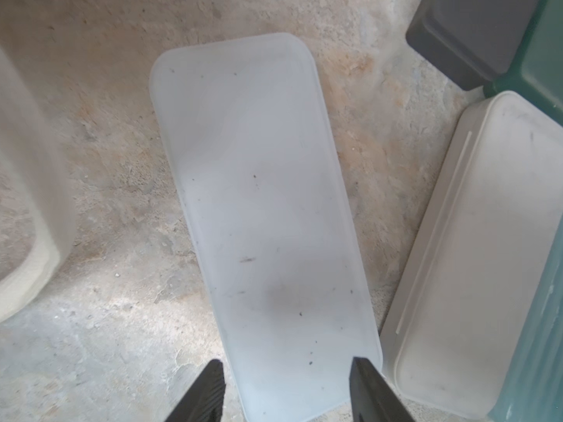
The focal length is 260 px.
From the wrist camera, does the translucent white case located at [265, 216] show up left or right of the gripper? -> Left
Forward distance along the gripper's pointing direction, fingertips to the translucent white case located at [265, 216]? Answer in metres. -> About 0.078 m
